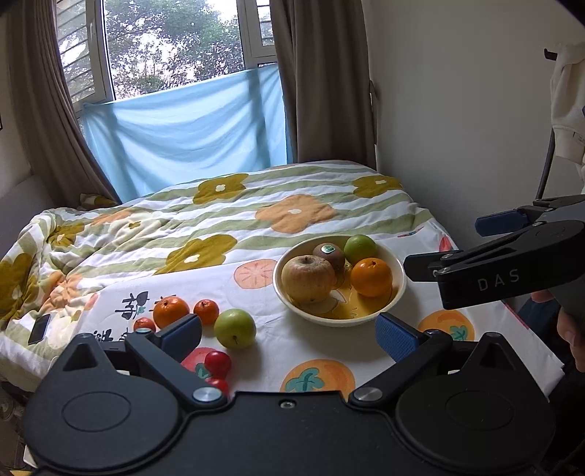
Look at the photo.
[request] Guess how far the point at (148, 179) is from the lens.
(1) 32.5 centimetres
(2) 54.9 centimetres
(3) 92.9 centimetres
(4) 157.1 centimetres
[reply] 4
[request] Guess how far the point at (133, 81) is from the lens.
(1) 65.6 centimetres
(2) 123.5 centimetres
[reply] 2
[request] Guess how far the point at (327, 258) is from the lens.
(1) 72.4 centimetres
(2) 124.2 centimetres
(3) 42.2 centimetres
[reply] 3
